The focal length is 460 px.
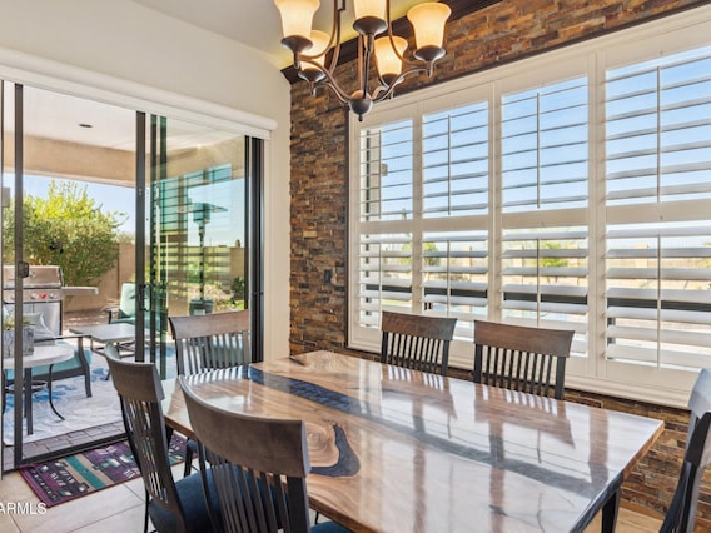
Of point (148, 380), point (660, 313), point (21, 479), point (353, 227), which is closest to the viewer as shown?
point (148, 380)

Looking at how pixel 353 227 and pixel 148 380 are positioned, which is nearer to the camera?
pixel 148 380

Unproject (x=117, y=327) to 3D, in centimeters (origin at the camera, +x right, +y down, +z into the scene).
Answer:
(-176, 45, 340)

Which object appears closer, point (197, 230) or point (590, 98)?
point (590, 98)

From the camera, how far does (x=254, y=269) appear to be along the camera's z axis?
158 inches

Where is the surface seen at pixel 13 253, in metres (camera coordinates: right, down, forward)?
(-2.03, -0.08, 2.74)

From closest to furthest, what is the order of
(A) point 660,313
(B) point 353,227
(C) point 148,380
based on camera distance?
(C) point 148,380 < (A) point 660,313 < (B) point 353,227

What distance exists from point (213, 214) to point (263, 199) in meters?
0.46

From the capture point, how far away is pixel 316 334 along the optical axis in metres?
3.93

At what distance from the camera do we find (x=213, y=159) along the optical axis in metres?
3.73

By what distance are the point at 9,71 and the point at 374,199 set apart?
2361mm

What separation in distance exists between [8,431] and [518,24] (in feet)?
12.8

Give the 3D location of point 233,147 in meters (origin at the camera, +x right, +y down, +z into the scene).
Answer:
(-1.03, -1.01, 3.87)

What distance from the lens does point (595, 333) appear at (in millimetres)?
2422

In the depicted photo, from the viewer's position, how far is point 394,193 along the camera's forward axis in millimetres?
3372

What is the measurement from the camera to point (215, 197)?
3.78 metres

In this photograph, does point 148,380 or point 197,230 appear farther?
point 197,230

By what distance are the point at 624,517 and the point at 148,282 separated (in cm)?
321

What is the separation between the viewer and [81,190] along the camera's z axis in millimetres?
3208

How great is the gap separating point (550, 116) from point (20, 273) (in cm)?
323

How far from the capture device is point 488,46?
9.37ft

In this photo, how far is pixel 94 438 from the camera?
3116 mm

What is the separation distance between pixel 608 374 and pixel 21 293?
3.37m
